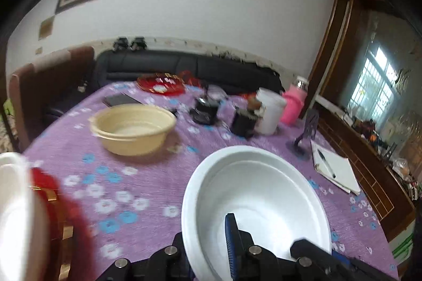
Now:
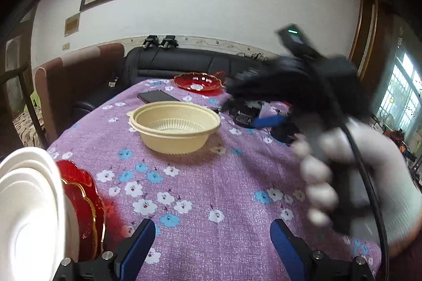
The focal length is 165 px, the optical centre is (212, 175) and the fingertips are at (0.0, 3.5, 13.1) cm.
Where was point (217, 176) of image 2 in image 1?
[172, 174]
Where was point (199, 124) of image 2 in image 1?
[156, 125]
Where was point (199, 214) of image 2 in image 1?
[155, 210]
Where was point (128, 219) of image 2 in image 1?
[90, 218]
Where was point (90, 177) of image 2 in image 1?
[57, 182]
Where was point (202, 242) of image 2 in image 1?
[157, 237]
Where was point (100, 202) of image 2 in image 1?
[66, 205]
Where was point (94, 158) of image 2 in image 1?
[61, 165]
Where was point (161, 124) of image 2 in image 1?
[121, 127]
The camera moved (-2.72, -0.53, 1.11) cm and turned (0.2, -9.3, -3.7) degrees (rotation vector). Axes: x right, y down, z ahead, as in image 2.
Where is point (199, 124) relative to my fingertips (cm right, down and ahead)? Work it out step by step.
In image 1: (156, 125)
Lens distortion: too large to triangulate
Depth by eye ~ 29.8 cm
Right of the camera ~ -2.6 cm
Down from the camera ~ -9.6 cm
From the fingertips = (right, down, depth) - fingertips = (-2.6, -9.6, 29.8) - (0.0, 3.5, 13.1) = (-2.6, -13.1, 16.7) cm
Between the fingers? no
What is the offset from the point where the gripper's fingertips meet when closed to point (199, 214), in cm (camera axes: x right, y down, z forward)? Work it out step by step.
In image 1: (155, 210)
Lens distortion: too large to triangulate
Depth by eye ~ 19.1 cm
Right of the camera = (x - centre x) * depth / focal length = (199 - 212) * 19.1 / 165 = -1.5 cm
Down from the camera = (y - centre y) * depth / focal length = (214 - 175) * 19.1 / 165 = 4.5 cm
From the fingertips = (right, down, depth) - fingertips = (-1.5, 4.5, 19.1) - (0.0, 3.5, 13.1) = (-1.5, 1.0, 6.0) cm
Between the fingers? no
